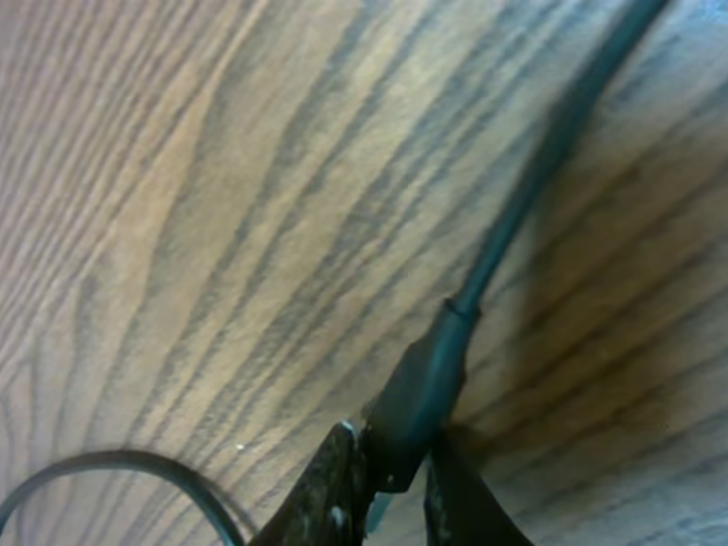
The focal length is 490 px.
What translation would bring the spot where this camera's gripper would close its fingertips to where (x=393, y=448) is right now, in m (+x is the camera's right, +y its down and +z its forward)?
(-0.002, 0.000, 0.002)

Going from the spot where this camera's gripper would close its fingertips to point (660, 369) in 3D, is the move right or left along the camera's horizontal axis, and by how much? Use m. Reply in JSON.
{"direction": "right", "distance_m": 0.040}

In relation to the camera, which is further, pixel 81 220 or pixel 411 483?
pixel 81 220

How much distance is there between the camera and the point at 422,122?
0.09 m

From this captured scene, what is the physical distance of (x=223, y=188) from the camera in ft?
0.37

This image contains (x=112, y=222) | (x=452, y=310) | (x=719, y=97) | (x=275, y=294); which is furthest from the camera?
(x=112, y=222)

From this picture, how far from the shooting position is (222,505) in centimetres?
14.0

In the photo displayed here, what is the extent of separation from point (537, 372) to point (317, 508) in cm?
4.4

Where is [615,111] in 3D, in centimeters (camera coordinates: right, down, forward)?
(3.8, -2.4, 7.0)

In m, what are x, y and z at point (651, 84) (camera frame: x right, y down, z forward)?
(0.041, -0.027, 0.067)

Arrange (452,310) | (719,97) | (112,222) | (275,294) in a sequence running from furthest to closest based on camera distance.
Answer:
(112,222), (275,294), (452,310), (719,97)

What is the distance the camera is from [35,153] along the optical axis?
14.4 cm

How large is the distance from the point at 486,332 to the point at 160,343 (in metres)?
0.09

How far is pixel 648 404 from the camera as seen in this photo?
0.08 m

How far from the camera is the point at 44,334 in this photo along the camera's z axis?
0.540 feet

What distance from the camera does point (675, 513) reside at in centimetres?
7.9

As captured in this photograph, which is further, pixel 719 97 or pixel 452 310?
pixel 452 310

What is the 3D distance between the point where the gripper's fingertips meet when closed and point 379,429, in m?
0.008

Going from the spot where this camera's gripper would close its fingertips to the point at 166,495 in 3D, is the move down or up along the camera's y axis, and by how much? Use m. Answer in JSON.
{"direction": "down", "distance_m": 0.033}

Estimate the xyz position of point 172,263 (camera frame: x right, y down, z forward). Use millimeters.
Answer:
(-47, -2, 126)

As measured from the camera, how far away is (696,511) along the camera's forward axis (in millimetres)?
77

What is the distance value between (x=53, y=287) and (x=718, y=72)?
0.17 m

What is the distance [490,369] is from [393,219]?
0.03m

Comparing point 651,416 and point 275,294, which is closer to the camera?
point 651,416

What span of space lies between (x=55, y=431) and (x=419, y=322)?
149 mm

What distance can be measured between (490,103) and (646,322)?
0.142ft

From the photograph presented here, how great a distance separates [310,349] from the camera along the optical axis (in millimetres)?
111
